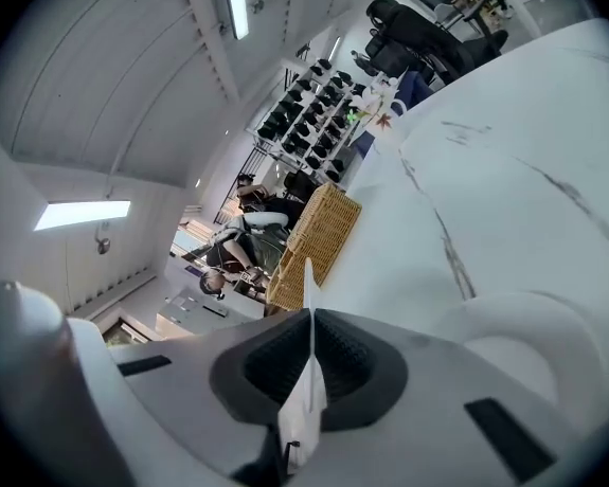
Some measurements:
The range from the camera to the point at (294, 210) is 2.19 metres.
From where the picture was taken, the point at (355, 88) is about 2.09 metres away.
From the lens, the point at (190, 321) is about 2.03 metres away.
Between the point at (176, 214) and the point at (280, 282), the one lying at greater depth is the point at (176, 214).
